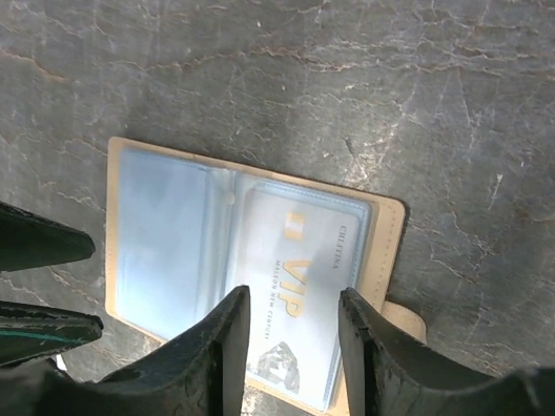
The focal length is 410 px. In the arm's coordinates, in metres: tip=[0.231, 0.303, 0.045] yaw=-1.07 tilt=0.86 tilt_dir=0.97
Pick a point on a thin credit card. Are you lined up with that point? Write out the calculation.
Thin credit card: at (296, 256)
Spot straight below the gripper: (322, 282)
Offset right in the picture ≈ -0.011 m
Offset up in the picture ≈ 0.011 m
Picture right, in the arm's axes = (cos(yaw), sin(yaw)) = (cos(-1.07), sin(-1.07)) = (0.480, -0.877)
Picture up, in the arm's axes = (-sin(yaw), cos(yaw)) = (0.877, 0.480)
Move = offset right × picture right + offset up × picture up = -0.011 × (0.480, -0.877) + 0.011 × (0.877, 0.480) = (0.004, 0.015) m
New position = tip + move = (0.231, 0.303) + (0.004, 0.015) = (0.235, 0.318) m
Length of the move = √(0.004² + 0.015²) = 0.016 m
Lined up (within 0.02 m)? 0.016 < 0.02, so yes
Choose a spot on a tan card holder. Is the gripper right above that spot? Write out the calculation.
Tan card holder: at (388, 212)
Spot straight below the gripper: (322, 282)
Offset right in the picture ≈ 0.027 m
Offset up in the picture ≈ 0.029 m
Picture right, in the arm's axes = (cos(yaw), sin(yaw)) = (cos(-1.07), sin(-1.07)) = (0.480, -0.877)
Picture up, in the arm's axes = (-sin(yaw), cos(yaw)) = (0.877, 0.480)
Move = offset right × picture right + offset up × picture up = 0.027 × (0.480, -0.877) + 0.029 × (0.877, 0.480) = (0.038, -0.010) m
New position = tip + move = (0.231, 0.303) + (0.038, -0.010) = (0.269, 0.293) m
Length of the move = √(0.038² + (-0.010)²) = 0.039 m
Lined up (within 0.02 m)? 0.039 ≥ 0.02, so no
